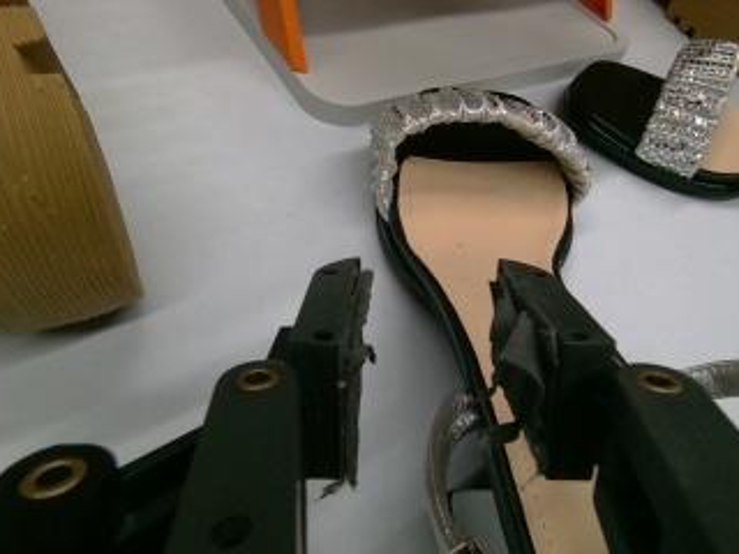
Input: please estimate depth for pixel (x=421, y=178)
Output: 0.20 m
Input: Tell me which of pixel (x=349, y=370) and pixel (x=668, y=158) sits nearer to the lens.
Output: pixel (x=349, y=370)
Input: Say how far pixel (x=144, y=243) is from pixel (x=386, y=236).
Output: 0.09 m
